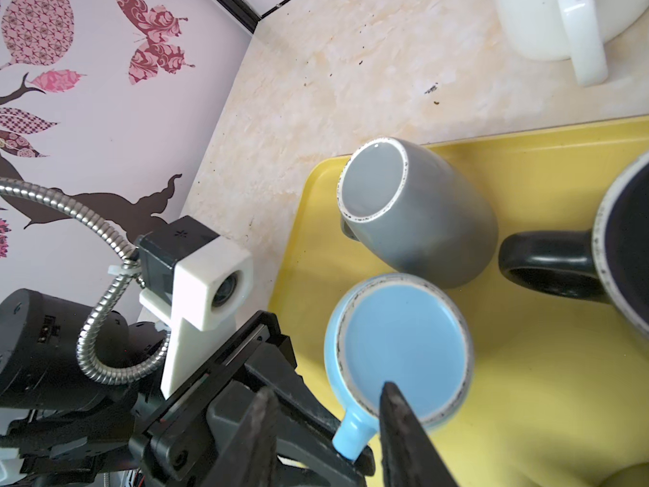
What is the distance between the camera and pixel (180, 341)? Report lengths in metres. approx. 0.165 m
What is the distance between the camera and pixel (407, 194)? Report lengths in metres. approx. 0.170 m
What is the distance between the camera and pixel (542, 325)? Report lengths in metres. approx. 0.201 m
